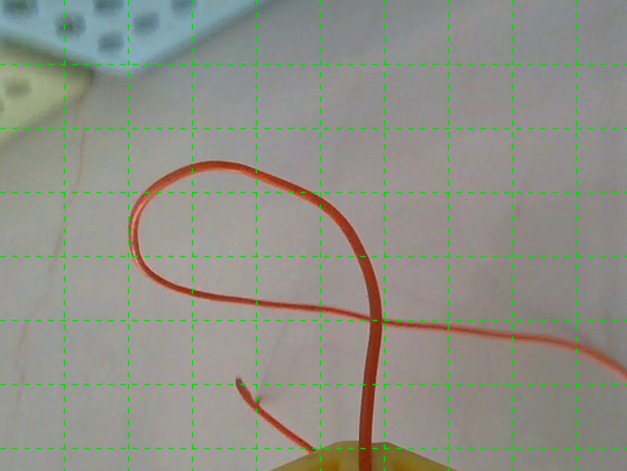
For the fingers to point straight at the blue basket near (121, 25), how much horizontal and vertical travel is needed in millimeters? left: 73, up: 75
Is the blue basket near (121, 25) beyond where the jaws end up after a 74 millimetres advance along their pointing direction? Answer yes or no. Yes.
